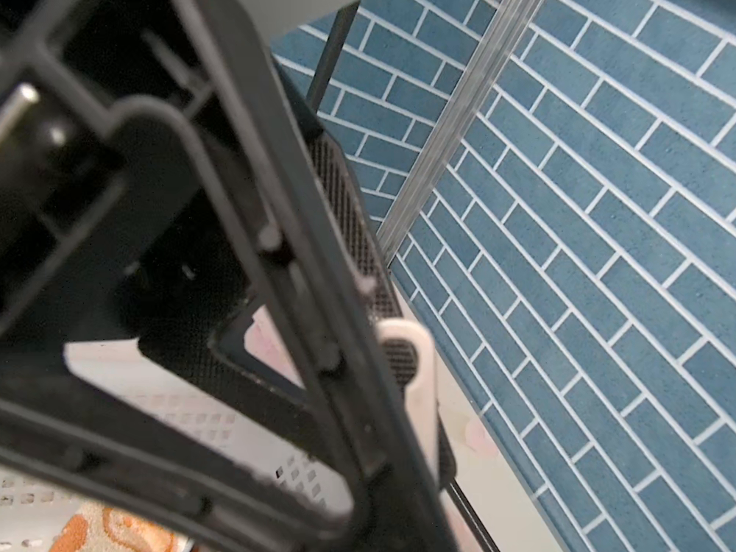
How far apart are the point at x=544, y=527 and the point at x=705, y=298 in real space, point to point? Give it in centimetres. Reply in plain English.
Around 28.7 cm, point to point.

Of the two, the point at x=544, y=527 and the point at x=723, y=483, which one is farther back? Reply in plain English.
The point at x=544, y=527.

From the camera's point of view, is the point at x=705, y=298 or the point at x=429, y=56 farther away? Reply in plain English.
I think the point at x=429, y=56.

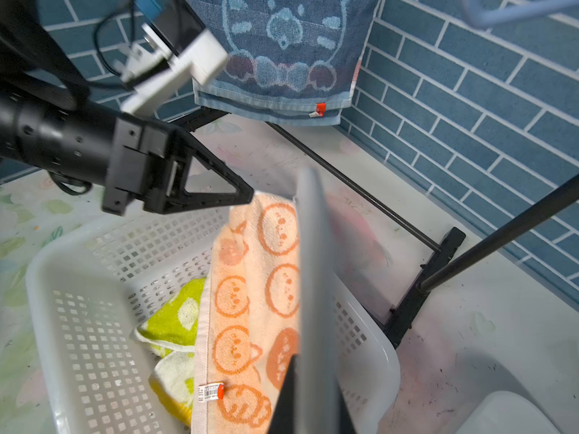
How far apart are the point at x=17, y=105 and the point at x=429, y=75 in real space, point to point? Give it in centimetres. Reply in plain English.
Around 53.4 cm, point to point.

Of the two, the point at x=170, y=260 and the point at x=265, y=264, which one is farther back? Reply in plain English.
The point at x=170, y=260.

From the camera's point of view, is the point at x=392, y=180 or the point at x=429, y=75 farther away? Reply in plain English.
I think the point at x=392, y=180.

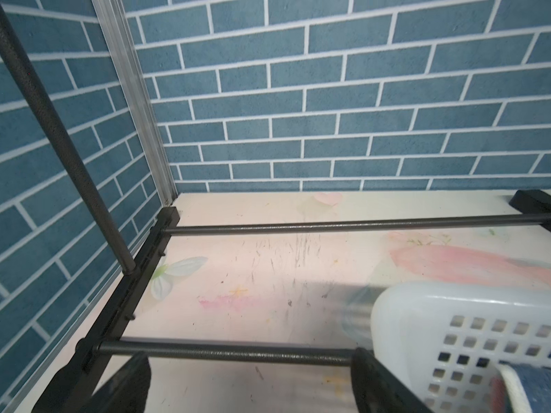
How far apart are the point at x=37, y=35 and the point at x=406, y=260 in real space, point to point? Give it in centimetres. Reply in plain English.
Around 54.1 cm, point to point.

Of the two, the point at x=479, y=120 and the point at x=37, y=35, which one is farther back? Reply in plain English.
The point at x=479, y=120.

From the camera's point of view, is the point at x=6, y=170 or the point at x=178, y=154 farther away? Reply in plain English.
I think the point at x=178, y=154.

